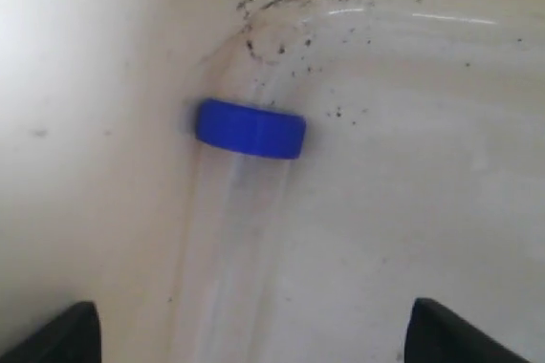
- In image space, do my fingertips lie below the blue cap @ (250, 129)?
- yes
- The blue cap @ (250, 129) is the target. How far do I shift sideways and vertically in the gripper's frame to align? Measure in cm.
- left 0.1 centimetres and up 4.7 centimetres
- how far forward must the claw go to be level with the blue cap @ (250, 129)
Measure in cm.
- ~2.9 centimetres
